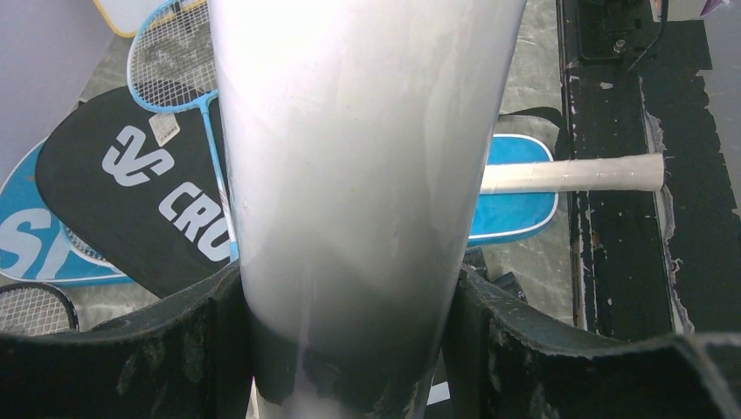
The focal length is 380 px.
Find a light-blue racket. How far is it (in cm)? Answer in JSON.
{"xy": [170, 67], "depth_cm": 51.5}
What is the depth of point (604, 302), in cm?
29.8
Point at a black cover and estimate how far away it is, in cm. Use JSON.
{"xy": [109, 211], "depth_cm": 43.5}
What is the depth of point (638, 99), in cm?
36.1
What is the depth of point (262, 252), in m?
0.085
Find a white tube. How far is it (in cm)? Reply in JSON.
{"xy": [633, 172], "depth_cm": 29.0}
